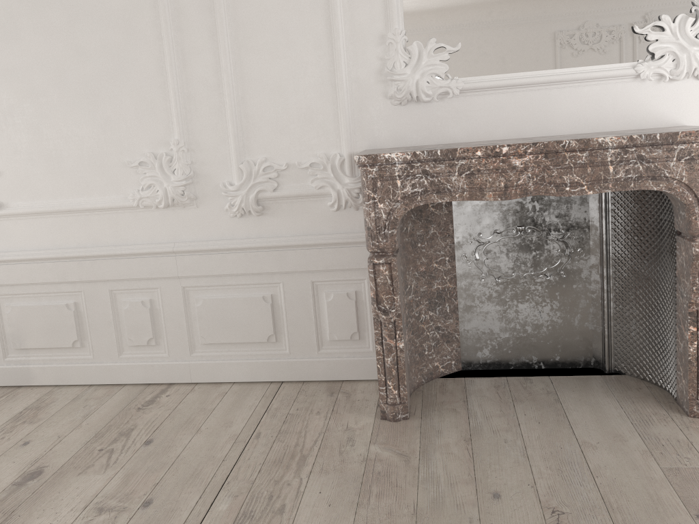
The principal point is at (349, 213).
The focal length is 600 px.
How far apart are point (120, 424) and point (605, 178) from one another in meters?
2.54

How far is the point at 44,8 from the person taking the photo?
3.21 meters

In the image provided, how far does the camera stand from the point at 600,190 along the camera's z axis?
8.24 feet

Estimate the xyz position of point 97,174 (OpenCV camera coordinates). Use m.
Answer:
(-1.38, -0.22, 3.31)

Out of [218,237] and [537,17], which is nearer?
[537,17]

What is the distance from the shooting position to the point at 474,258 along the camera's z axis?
10.5 feet

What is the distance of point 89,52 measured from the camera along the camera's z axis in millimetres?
3211

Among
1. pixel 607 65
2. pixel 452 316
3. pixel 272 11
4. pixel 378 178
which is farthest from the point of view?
pixel 452 316

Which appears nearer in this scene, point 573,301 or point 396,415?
point 396,415

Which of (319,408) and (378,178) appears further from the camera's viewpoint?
(319,408)

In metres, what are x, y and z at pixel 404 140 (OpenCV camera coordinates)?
(0.28, -0.37, 3.05)

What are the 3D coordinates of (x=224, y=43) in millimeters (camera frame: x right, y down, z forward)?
(-637, -868, 3071)

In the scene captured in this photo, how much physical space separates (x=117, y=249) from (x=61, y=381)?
35.3 inches

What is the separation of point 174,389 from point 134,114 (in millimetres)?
1526

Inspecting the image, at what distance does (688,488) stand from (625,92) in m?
1.72

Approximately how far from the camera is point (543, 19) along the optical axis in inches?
113

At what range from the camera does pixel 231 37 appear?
3088mm

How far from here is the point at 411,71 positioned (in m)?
2.97

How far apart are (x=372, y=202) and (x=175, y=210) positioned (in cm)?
122

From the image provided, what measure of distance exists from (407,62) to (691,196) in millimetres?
1394

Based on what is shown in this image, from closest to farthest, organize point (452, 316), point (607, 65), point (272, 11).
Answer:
point (607, 65)
point (272, 11)
point (452, 316)

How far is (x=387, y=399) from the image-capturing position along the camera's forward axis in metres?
2.81

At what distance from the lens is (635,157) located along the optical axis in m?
2.47
